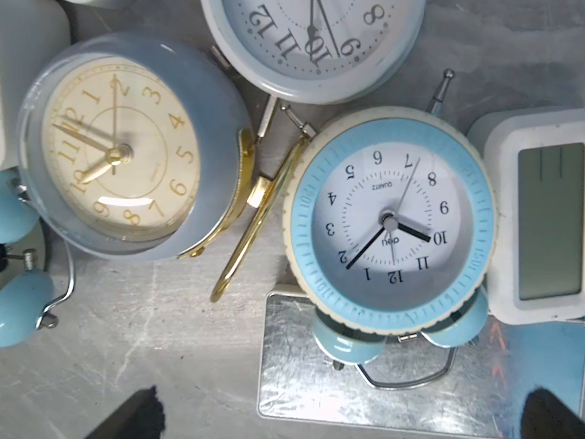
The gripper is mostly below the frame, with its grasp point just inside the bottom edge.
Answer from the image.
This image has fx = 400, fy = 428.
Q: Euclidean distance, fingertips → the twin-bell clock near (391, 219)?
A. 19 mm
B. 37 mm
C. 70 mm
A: C. 70 mm
